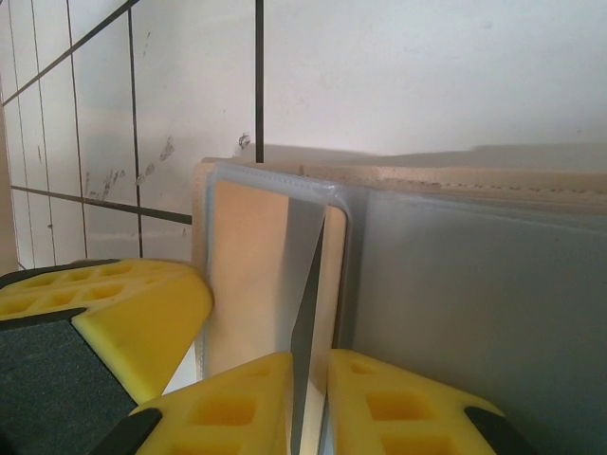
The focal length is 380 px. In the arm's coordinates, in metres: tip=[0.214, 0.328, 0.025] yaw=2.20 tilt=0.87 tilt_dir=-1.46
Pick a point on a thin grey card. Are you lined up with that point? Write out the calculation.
Thin grey card: pixel (311, 284)
Where the gripper would land if lowered straight down: (320, 365)
Offset right in the image ≈ -0.002 m
Offset up in the image ≈ 0.020 m
Image right, in the arm's axes = (cos(yaw), sin(yaw)) = (cos(2.20), sin(2.20)) = (-0.589, 0.808)
Image up, in the arm's axes = (-sin(yaw), cos(yaw)) = (-0.808, -0.589)
Move = offset right * image right + offset up * image up = -0.002 * (-0.589, 0.808) + 0.020 * (-0.808, -0.589) = (-0.015, -0.013) m
New position = tip + move = (0.214, 0.328) + (-0.015, -0.013) = (0.199, 0.315) m
Distance to move = sqrt((-0.015)^2 + (-0.013)^2) = 0.01985 m
Lined up (within 0.02 m)? 0.01985 < 0.02, so yes
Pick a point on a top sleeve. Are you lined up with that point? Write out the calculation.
Top sleeve: pixel (248, 275)
Where the gripper would land if lowered straight down: (320, 365)
Offset right in the image ≈ -0.033 m
Offset up in the image ≈ 0.019 m
Image right, in the arm's axes = (cos(yaw), sin(yaw)) = (cos(2.20), sin(2.20)) = (-0.589, 0.808)
Image up, in the arm's axes = (-sin(yaw), cos(yaw)) = (-0.808, -0.589)
Move = offset right * image right + offset up * image up = -0.033 * (-0.589, 0.808) + 0.019 * (-0.808, -0.589) = (0.004, -0.038) m
New position = tip + move = (0.214, 0.328) + (0.004, -0.038) = (0.218, 0.290) m
Distance to move = sqrt(0.004^2 + (-0.038)^2) = 0.038 m
Lined up (within 0.02 m)? 0.038 >= 0.02, so no
